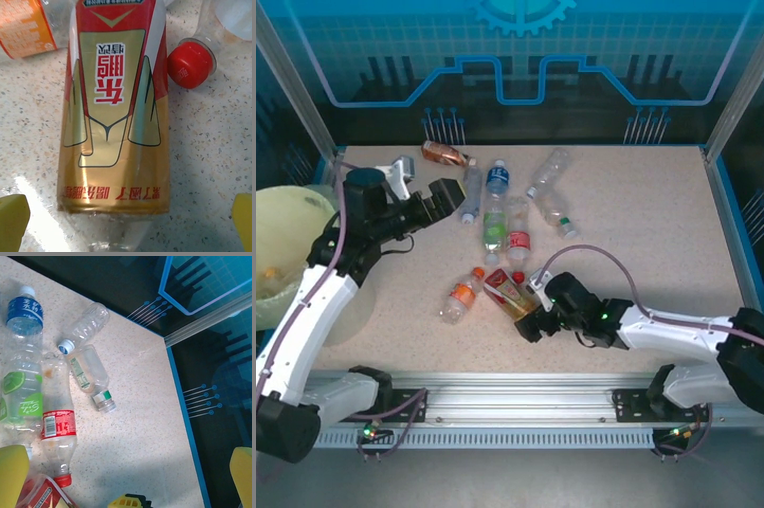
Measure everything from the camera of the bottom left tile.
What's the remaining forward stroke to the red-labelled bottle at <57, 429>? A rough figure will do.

Still 20 cm.

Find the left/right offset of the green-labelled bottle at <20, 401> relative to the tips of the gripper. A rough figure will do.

Something like 17 cm left.

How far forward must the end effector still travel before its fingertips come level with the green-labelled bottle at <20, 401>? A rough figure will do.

Approximately 20 cm.

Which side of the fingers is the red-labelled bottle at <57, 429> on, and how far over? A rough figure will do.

I'd say 12 cm left.

